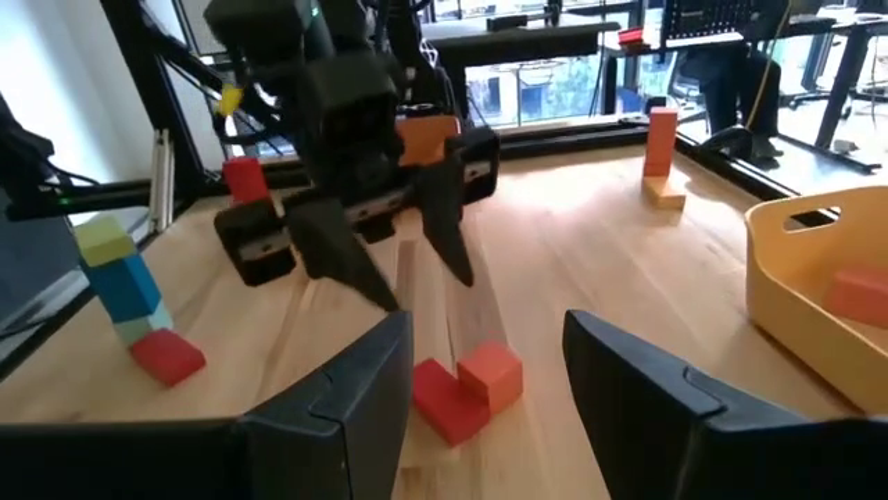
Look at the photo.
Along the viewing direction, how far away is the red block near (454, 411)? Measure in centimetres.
27.4 centimetres.
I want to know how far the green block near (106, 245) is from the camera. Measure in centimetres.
31.8 centimetres.
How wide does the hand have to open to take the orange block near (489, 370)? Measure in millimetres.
41 millimetres.
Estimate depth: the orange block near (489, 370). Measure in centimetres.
28.3 centimetres.
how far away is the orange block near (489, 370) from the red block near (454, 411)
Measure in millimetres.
33 millimetres.
